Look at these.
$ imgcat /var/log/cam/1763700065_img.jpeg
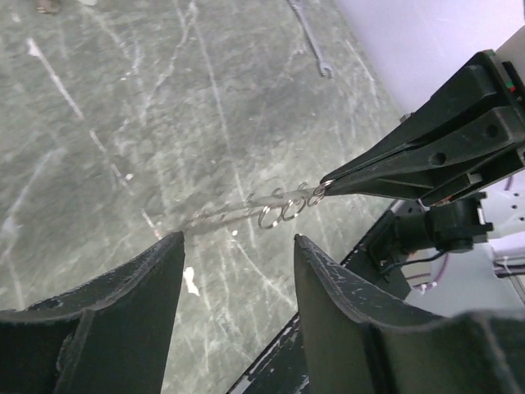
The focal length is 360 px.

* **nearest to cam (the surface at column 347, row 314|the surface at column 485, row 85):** The surface at column 347, row 314.
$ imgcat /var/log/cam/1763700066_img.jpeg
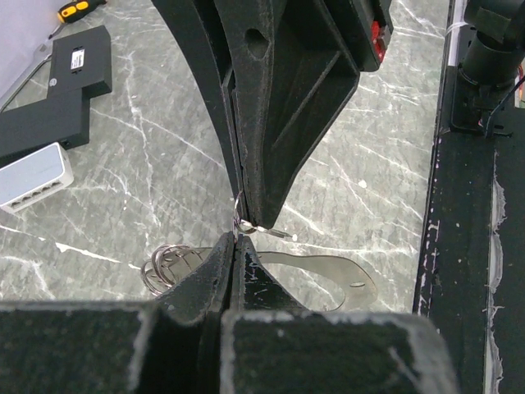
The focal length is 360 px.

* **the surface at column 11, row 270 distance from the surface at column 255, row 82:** 471 mm.
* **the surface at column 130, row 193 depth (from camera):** 472 mm.
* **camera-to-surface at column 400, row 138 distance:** 457 mm.
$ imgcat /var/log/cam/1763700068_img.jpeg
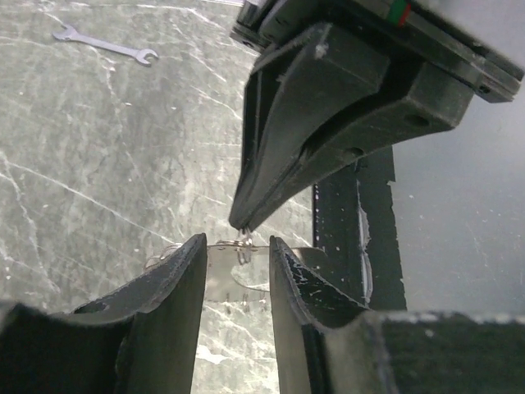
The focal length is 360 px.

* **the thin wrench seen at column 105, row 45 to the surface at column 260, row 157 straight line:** 537 mm.
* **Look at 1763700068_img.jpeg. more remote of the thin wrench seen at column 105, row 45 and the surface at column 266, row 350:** The thin wrench seen at column 105, row 45.
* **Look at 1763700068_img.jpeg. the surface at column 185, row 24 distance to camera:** 615 mm.
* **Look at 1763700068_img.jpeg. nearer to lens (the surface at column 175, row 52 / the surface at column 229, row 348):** The surface at column 229, row 348.
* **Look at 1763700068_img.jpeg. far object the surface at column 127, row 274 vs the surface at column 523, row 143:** The surface at column 523, row 143.
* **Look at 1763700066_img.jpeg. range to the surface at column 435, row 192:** 412 mm.
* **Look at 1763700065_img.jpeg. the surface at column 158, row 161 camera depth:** 410 mm.
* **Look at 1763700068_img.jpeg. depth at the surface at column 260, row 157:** 149 mm.
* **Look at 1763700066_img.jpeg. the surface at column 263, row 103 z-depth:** 123 mm.
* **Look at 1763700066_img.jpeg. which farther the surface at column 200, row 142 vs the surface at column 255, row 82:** The surface at column 200, row 142.
